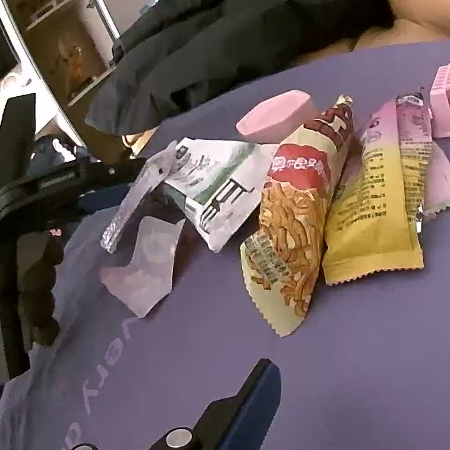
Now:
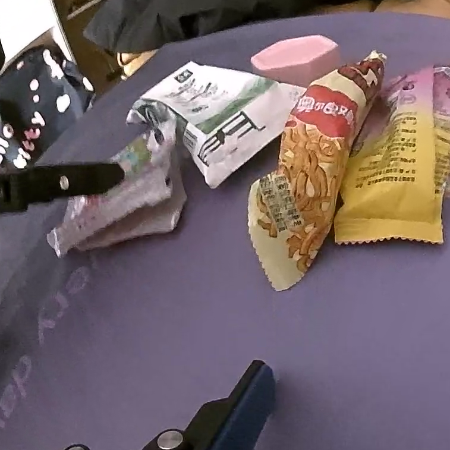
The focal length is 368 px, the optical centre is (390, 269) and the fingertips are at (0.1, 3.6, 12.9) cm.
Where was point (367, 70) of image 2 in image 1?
[333, 118]
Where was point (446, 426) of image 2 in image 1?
[443, 434]
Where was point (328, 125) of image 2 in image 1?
[300, 179]
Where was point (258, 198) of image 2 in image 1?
[247, 258]
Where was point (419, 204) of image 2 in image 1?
[396, 234]
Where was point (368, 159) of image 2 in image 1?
[346, 201]
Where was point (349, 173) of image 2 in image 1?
[330, 218]
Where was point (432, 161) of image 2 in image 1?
[401, 191]
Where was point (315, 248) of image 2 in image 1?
[308, 293]
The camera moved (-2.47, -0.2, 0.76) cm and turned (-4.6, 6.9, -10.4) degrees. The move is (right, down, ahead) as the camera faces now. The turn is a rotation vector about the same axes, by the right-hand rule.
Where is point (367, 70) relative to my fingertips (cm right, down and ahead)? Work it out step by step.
Same point in image 1: (333, 118)
Lens distortion: large, but it mostly cancels out here
Without the rotation = (333, 118) rotated by (4.6, -6.9, 10.4) degrees = (317, 66)
Parallax in x = 317 - 367 = -50 px
Pixels from centre = 317 - 390 = -73 px
Depth = (focal length * move right - pixels from centre * move ahead) / parallax = (368 * (-2.47) - (-73) * 0.76) / (-50) = (-908.96 - (-55.48)) / (-50) = -853.48 / (-50) = 17.1 cm
Right of the camera ~ -1.2 cm
Down from the camera ~ -10.4 cm
From the fingertips = (right, down, depth) - fingertips = (-1.2, -10.4, 17.1) - (0.1, 3.6, 12.9) = (-1.3, -14.0, 4.2) cm
Between the fingers? no
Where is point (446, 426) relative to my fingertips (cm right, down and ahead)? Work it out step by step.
Same point in image 1: (443, 434)
Lens distortion: large, but it mostly cancels out here
Without the rotation = (443, 434) rotated by (4.6, -6.9, 10.4) degrees = (371, 402)
Parallax in x = 371 - 446 = -75 px
Pixels from centre = 371 - 390 = -19 px
Depth = (focal length * move right - pixels from centre * move ahead) / parallax = (368 * (-2.47) - (-19) * 0.76) / (-75) = (-908.96 - (-14.44)) / (-75) = -894.52 / (-75) = 11.9 cm
Right of the camera ~ 1.9 cm
Down from the camera ~ 5.5 cm
From the fingertips = (right, down, depth) - fingertips = (1.9, 5.5, 11.9) - (0.1, 3.6, 12.9) = (1.8, 1.9, -1.0) cm
Between the fingers? maybe
